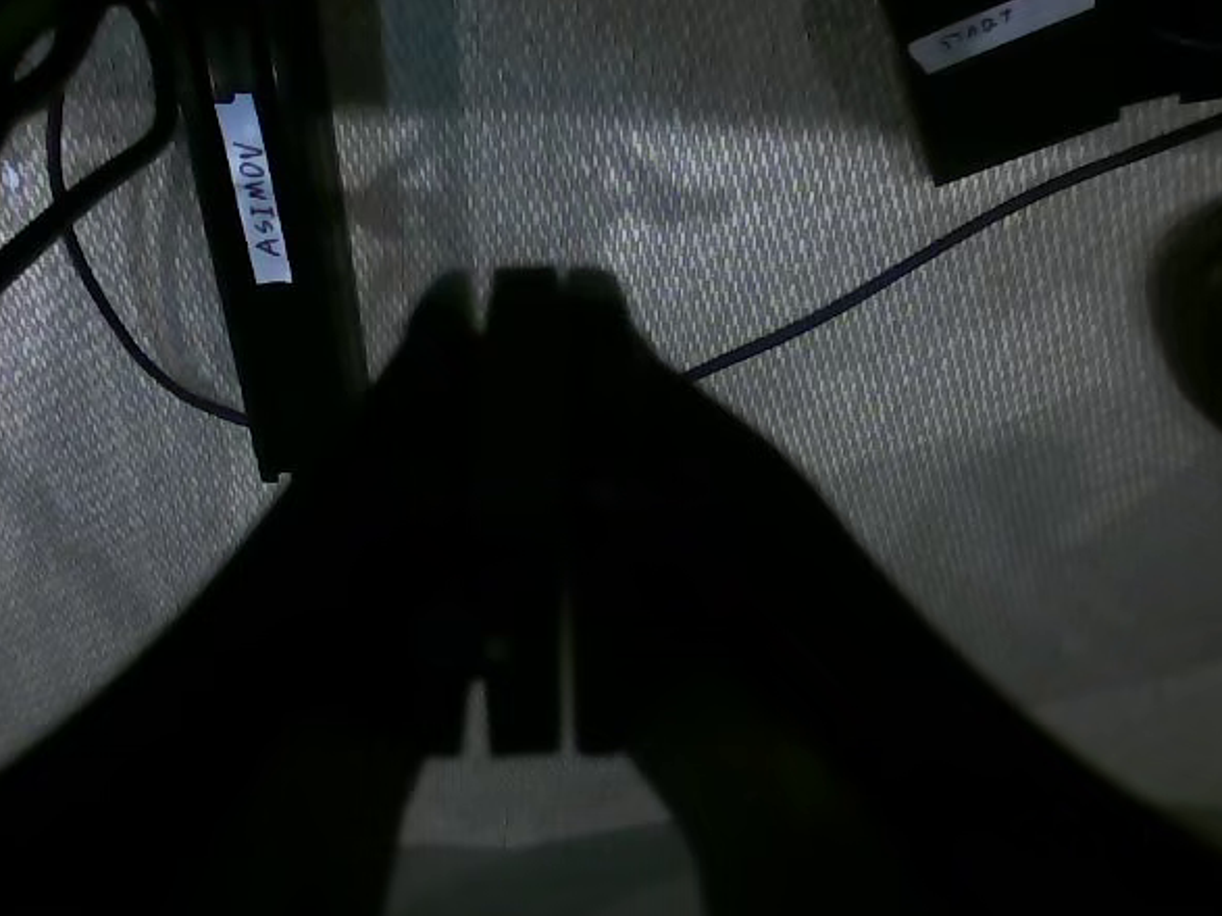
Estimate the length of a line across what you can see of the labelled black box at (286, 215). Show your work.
Real size ≈ 6.6 cm
Opposite edges: (205, 229), (341, 207)
Apparent size = sqrt((341 - 205)^2 + (229 - 207)^2) = 138 px
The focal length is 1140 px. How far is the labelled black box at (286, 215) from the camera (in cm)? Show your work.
Distance = focal length * real size / apparent size = 1140 * 6.6 / 138 = 54.5 cm
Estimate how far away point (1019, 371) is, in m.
0.637
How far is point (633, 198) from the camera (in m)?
0.579
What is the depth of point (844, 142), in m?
0.566
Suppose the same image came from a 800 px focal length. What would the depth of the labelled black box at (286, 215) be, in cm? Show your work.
Distance = focal length * real size / apparent size = 800 * 6.6 / 138 = 38.3 cm
